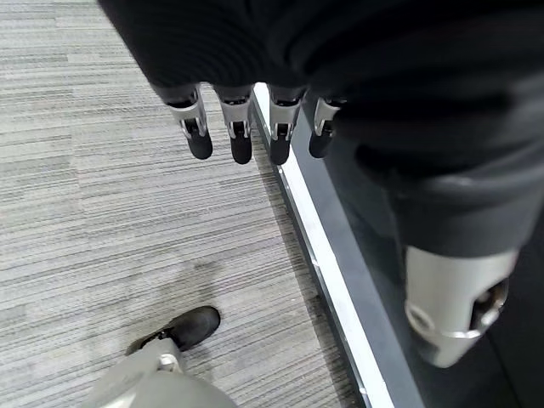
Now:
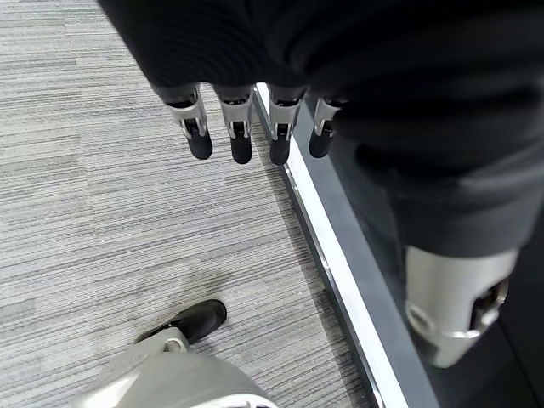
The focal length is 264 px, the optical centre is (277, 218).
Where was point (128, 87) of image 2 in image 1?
[122, 86]
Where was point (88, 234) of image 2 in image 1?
[80, 238]
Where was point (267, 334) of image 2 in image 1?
[260, 340]
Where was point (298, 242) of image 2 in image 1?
[293, 248]
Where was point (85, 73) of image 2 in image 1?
[77, 70]
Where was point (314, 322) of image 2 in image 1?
[306, 328]
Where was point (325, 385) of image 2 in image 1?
[317, 391]
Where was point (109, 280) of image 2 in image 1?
[101, 285]
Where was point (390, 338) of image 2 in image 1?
[381, 347]
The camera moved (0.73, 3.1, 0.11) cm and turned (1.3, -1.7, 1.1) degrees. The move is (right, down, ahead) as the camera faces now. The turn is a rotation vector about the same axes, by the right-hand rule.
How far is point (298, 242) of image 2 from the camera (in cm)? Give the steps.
In image 1: (293, 248)
Lens distortion: small
Corrected for the turn = (293, 248) rotated by (-1.3, 1.7, -1.1) degrees = (302, 254)
Parallax in y = 254 - 242 = 12 px
Pixels from centre = 254 - 218 = 36 px
Depth = (focal length * move down - pixels from centre * move ahead) / parallax = (264 * 3.1 - 36 * 0.11) / 12 = (818.4 - 3.96) / 12 = 814.44 / 12 = 67.9 cm
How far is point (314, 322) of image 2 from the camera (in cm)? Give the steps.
In image 1: (306, 328)
Lens distortion: small
Corrected for the turn = (306, 328) rotated by (-1.3, 1.7, -1.1) degrees = (316, 335)
Parallax in y = 335 - 322 = 13 px
Pixels from centre = 335 - 218 = 117 px
Depth = (focal length * move down - pixels from centre * move ahead) / parallax = (264 * 3.1 - 117 * 0.11) / 13 = (818.4 - 12.87) / 13 = 805.53 / 13 = 62.0 cm
